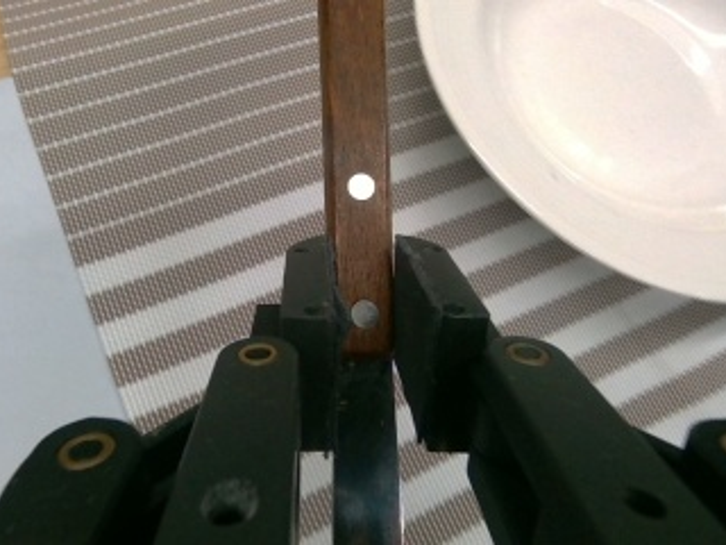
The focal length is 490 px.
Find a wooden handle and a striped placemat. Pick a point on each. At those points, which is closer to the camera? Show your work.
Wooden handle: at (350, 119), depth ≈ 9.3 cm
Striped placemat: at (166, 85), depth ≈ 20.1 cm
Comparison: 9.3 < 20.1
Closer to the camera: wooden handle
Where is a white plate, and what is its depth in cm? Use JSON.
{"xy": [618, 98], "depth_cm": 21.9}
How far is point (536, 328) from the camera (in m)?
0.19
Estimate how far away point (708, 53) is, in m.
0.23
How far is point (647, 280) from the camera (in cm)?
16.2
